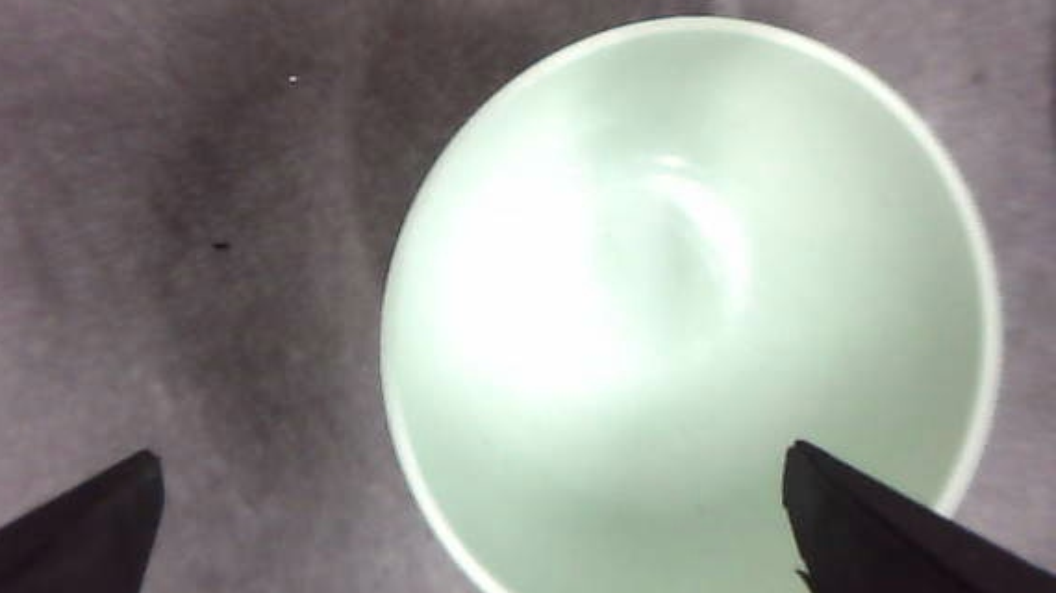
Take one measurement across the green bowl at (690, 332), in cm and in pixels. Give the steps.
True span ≈ 13.9 cm
Opposite edges: (453, 559), (920, 119)
Span in the image = sqrt((920 - 453)^2 + (559 - 119)^2) = 642 px
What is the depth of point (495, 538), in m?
0.18
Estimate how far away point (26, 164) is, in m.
0.21
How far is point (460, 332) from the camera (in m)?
0.21
